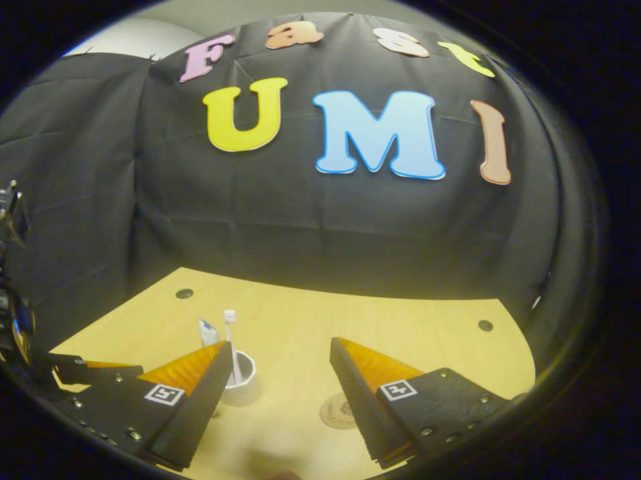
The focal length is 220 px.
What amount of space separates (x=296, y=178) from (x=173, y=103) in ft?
2.25

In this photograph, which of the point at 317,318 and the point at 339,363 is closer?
the point at 339,363

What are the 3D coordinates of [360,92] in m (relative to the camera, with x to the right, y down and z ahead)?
(0.146, -0.490, 0.481)

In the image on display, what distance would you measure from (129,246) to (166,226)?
0.726 feet

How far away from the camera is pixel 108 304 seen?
0.51 m

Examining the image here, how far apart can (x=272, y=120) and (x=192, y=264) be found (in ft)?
2.29

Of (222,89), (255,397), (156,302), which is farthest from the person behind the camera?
(222,89)

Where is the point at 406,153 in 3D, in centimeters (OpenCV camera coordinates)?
(24.6, -26.6, 51.0)

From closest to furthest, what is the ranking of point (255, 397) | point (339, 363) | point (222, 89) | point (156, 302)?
1. point (339, 363)
2. point (255, 397)
3. point (156, 302)
4. point (222, 89)

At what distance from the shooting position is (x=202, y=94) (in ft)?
1.76

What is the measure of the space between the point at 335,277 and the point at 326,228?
0.587 ft

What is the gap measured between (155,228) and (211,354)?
0.91 meters

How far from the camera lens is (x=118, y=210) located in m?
0.58

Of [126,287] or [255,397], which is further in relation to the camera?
[126,287]

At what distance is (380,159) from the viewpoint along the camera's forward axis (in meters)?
0.54

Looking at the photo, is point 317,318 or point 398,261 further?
point 398,261

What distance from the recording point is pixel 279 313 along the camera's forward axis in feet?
1.55

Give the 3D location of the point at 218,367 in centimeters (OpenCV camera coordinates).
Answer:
(-5.7, 8.8, 9.6)

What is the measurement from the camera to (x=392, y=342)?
39.0 centimetres

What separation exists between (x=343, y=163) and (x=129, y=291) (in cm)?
105.7

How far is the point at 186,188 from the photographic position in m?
0.66

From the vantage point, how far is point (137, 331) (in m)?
0.30

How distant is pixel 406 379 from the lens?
77mm
